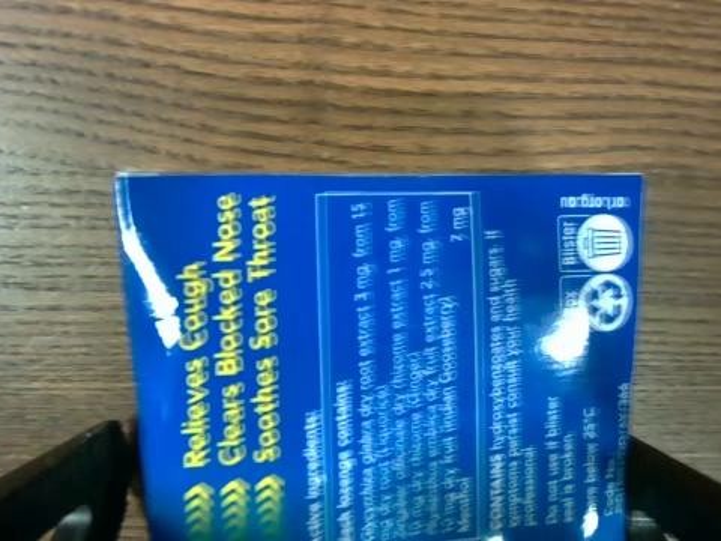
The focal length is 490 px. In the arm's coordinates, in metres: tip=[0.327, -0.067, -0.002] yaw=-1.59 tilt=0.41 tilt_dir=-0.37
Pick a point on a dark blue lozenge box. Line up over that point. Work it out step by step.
Dark blue lozenge box: at (380, 361)
Spot straight below the gripper: (367, 447)
Error right in the picture ≈ 0.000 m
Error up in the picture ≈ 0.021 m
Picture right, in the arm's axes = (cos(yaw), sin(yaw)) = (cos(-1.59), sin(-1.59)) = (-0.019, -1.000)
Picture up, in the arm's axes = (-sin(yaw), cos(yaw)) = (1.000, -0.019)
Move = error right × picture right + error up × picture up = 0.000 × (-0.019, -1.000) + 0.021 × (1.000, -0.019) = (0.021, 0.000) m
Target = tip + move = (0.327, -0.067) + (0.021, 0.000) = (0.348, -0.067) m
Distance to move = √(0.021² + 0.000²) = 0.021 m
Lined up before the move (within 0.02 m)? 0.021 ≥ 0.02, so no
